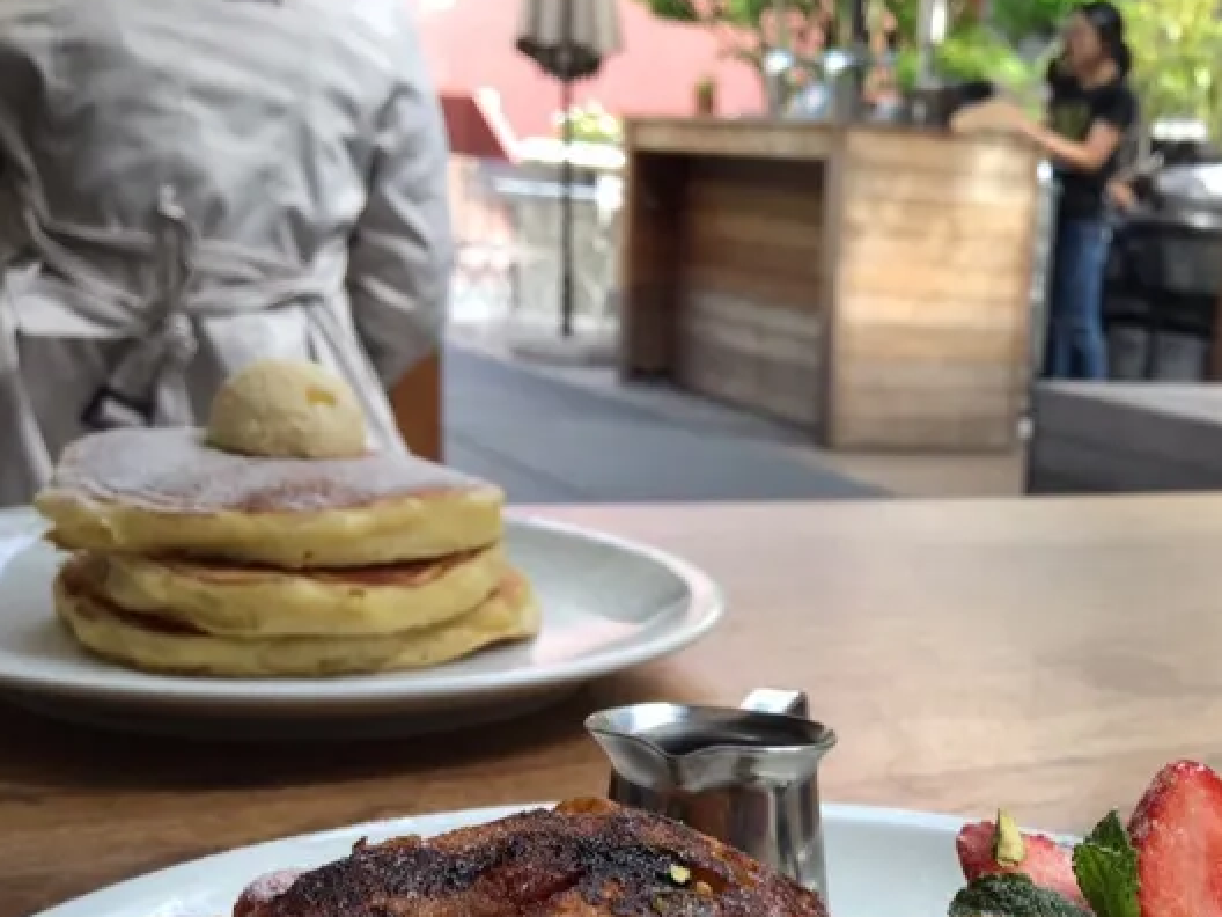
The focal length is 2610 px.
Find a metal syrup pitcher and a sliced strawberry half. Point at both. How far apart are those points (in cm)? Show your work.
Metal syrup pitcher: pixel (727, 774), depth ≈ 45.8 cm
Sliced strawberry half: pixel (1202, 857), depth ≈ 42.1 cm
Gap across the image ≈ 8.1 cm
Depth gap = 45.8 - 42.1 = 3.7 cm
Total distance = √(gap across the image² + depth gap²) = √(8.1² + 3.7²) = 8.9 cm
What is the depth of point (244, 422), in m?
0.665
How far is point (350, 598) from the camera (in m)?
0.605
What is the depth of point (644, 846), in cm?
40.8
